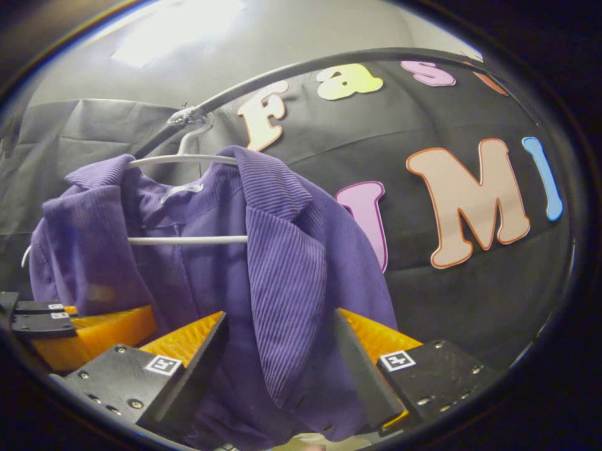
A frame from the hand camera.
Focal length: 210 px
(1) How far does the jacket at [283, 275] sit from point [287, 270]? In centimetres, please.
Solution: 0.5 centimeters
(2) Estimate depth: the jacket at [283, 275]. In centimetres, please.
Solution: 13.7 centimeters
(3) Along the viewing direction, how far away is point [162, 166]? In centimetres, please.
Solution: 56.2 centimeters
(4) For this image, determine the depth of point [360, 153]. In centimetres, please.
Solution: 47.9 centimeters
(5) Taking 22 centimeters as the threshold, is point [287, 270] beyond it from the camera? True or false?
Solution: False
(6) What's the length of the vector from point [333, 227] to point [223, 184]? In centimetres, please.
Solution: 11.4 centimeters
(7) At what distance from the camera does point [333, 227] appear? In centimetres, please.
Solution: 17.5 centimeters
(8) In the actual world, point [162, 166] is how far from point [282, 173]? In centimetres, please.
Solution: 63.9 centimeters
